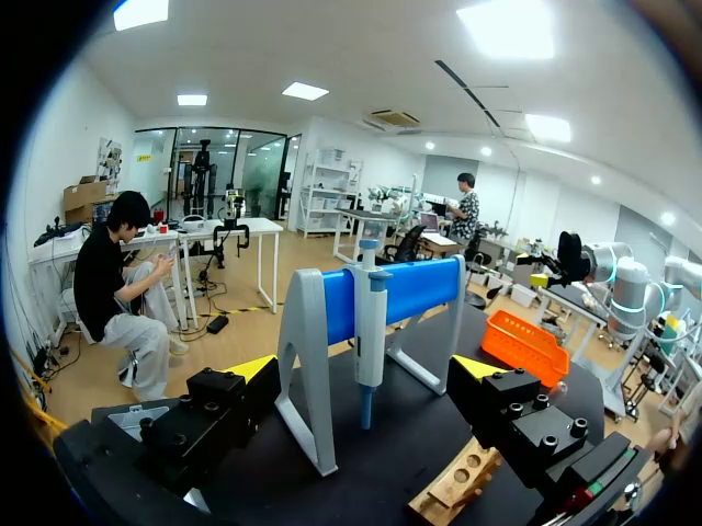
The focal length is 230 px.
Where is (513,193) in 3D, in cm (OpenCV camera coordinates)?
(339.6, -182.5, 420.6)

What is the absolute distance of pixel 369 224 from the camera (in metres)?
5.436

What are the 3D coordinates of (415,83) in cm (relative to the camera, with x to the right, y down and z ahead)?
(64.7, -235.3, 209.9)

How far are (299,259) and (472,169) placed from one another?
4576 millimetres

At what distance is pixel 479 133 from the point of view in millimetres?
3112

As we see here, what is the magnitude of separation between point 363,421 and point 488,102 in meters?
3.280

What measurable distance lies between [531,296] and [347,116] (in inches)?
180.79

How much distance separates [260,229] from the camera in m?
1.559

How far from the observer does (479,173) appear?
4.721 meters

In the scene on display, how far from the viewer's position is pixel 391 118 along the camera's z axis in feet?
11.720

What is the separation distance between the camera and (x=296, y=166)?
4358mm

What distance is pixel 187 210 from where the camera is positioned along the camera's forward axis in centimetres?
215.4

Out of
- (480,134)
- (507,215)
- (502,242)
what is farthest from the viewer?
(507,215)

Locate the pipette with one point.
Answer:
(370,327)

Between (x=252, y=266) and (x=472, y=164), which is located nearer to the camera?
(x=252, y=266)

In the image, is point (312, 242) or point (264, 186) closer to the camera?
point (312, 242)

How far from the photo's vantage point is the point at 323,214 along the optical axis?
4576mm

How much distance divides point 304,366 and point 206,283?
8.092 ft
